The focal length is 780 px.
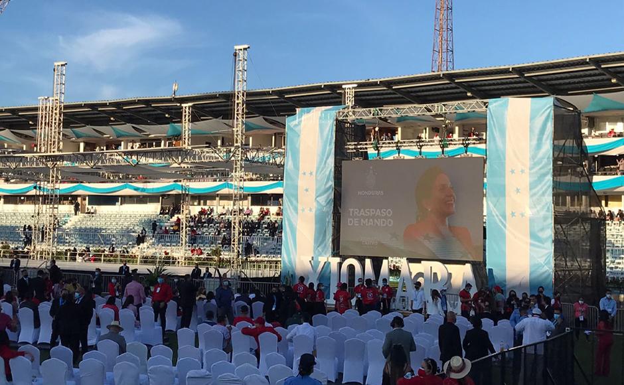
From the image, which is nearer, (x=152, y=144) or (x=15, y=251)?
(x=15, y=251)

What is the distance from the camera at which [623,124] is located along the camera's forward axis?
138ft

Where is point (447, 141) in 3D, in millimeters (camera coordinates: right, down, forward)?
(4312, -1613, 24688)

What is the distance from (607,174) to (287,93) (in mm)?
17134

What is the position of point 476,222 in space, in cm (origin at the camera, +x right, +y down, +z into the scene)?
(491, 90, 2320)

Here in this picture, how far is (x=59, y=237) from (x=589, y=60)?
3259cm

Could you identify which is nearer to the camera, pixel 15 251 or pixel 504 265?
pixel 504 265

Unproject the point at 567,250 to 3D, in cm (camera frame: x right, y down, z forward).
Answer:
(757, 172, 2298)

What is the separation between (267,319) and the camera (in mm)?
15625

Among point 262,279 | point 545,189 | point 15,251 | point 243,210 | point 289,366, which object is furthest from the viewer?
point 243,210

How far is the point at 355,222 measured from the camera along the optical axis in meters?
25.3

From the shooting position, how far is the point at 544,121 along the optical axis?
74.4 ft

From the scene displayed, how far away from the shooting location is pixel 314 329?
12.3 m

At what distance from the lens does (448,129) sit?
47406 millimetres

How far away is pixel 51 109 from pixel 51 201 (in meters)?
7.76

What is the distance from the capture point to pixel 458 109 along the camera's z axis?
24.1 m

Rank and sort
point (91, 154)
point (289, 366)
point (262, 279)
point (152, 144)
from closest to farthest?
point (289, 366) < point (262, 279) < point (91, 154) < point (152, 144)

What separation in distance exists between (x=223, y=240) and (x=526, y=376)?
32.7m

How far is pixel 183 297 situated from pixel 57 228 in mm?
35972

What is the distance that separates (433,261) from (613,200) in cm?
2275

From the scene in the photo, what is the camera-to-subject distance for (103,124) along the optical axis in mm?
56375

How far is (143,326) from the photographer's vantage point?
50.1 feet

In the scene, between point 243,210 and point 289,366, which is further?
point 243,210
